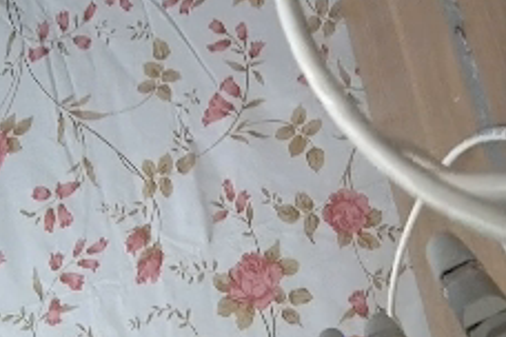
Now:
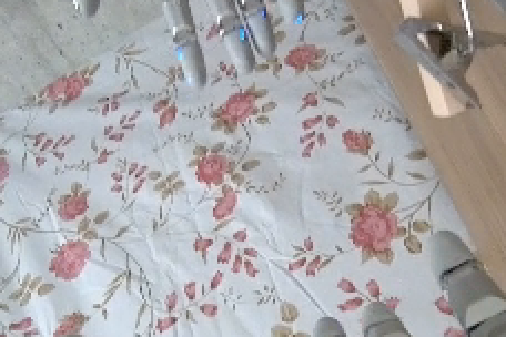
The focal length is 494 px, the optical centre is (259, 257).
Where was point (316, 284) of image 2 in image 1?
[188, 23]
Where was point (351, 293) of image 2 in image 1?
[221, 35]
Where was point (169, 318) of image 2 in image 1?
[42, 47]
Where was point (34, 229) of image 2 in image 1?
out of view
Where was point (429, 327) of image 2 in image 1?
[286, 71]
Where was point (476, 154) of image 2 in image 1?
out of view
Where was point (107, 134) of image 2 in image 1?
out of view
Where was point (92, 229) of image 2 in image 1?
out of view
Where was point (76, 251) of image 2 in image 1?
out of view
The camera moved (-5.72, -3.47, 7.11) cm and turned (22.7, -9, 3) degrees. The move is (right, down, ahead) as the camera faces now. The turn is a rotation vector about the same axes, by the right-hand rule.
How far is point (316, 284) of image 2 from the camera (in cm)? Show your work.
In image 1: (188, 23)
Lens distortion: small, but non-square pixels can throw off triangulation
Estimated depth ≈ 56.2 cm
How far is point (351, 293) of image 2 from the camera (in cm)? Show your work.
In image 1: (221, 35)
Lens distortion: small, but non-square pixels can throw off triangulation
Estimated depth ≈ 54.4 cm
